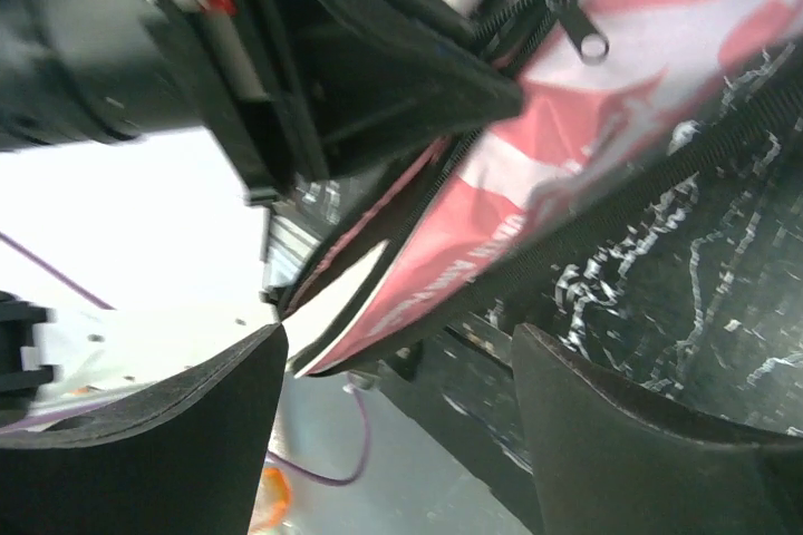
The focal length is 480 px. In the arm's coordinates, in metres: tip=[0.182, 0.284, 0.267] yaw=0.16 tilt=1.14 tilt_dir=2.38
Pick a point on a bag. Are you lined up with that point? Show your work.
Bag: at (492, 206)
Where the gripper would land if lowered vertically: (718, 290)
Error right in the image ≈ -0.030 m
Error up in the image ≈ 0.045 m
Image right, in the arm's axes = (cos(yaw), sin(yaw)) = (cos(0.16), sin(0.16)) = (0.987, 0.159)
Image up, in the arm's axes = (-sin(yaw), cos(yaw)) = (-0.159, 0.987)
Move = error right × image right + error up × image up = -0.030 × (0.987, 0.159) + 0.045 × (-0.159, 0.987) = (-0.037, 0.040) m
New position = tip + move = (0.182, 0.284) + (-0.037, 0.040) = (0.145, 0.324) m
Distance to move = √((-0.037)² + 0.040²) = 0.054 m
Lined up (within 0.02 m)? 0.054 ≥ 0.02, so no
